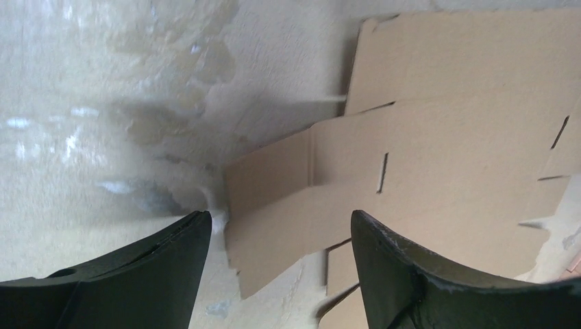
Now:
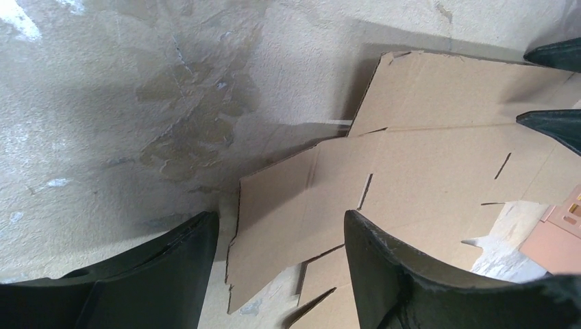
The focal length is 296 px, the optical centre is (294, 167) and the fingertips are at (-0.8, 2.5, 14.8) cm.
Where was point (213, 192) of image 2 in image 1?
[181, 163]
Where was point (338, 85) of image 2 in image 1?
[325, 59]
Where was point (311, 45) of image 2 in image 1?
[292, 20]
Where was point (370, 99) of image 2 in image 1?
[361, 71]
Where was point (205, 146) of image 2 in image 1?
[174, 111]
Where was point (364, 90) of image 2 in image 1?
[351, 62]
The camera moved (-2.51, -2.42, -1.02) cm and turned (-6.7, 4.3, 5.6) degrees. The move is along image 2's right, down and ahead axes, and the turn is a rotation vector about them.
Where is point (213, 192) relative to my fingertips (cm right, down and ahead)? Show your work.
In image 1: (181, 163)
Lens distortion: small
Without the rotation = (181, 163) rotated by (6.7, -4.3, -5.6) degrees = (152, 140)
Parallax in x = 152 - 213 = -61 px
Pixels from centre = 152 - 294 = -142 px
Depth = (focal length * move right - pixels from centre * move ahead) / parallax = (296 * (-2.51) - (-142) * (-1.02)) / (-61) = (-742.96 - 144.84) / (-61) = -887.8 / (-61) = 14.6 cm
Right of the camera = (x - centre x) * depth / focal length = (213 - 294) * 14.6 / 296 = -4.0 cm
Down from the camera = (y - centre y) * depth / focal length = (192 - 167) * 14.6 / 296 = 1.2 cm
Offset = (right, down, depth) - fingertips = (-4.0, 1.2, 14.6) - (-0.8, 2.5, 14.8) = (-3.2, -1.3, -0.2) cm
If I closed now, would that point be between the fingertips? maybe
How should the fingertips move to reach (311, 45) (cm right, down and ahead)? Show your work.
In image 1: (292, 20)
Lens distortion: small
Without the rotation = (292, 20) rotated by (6.7, -4.3, -5.6) degrees = (252, -25)
Parallax in y = -25 - 45 = -70 px
Pixels from centre = -25 - 167 = -192 px
Depth = (focal length * move down - pixels from centre * move ahead) / parallax = (296 * (-2.42) - (-192) * (-1.02)) / (-70) = (-716.32 - 195.84) / (-70) = -912.16 / (-70) = 13.0 cm
Right of the camera = (x - centre x) * depth / focal length = (311 - 294) * 13.0 / 296 = 0.7 cm
Down from the camera = (y - centre y) * depth / focal length = (45 - 167) * 13.0 / 296 = -5.4 cm
Offset = (right, down, depth) - fingertips = (0.7, -5.4, 13.0) - (-0.8, 2.5, 14.8) = (1.5, -7.9, -1.8) cm
If I closed now, would that point be between the fingertips? no
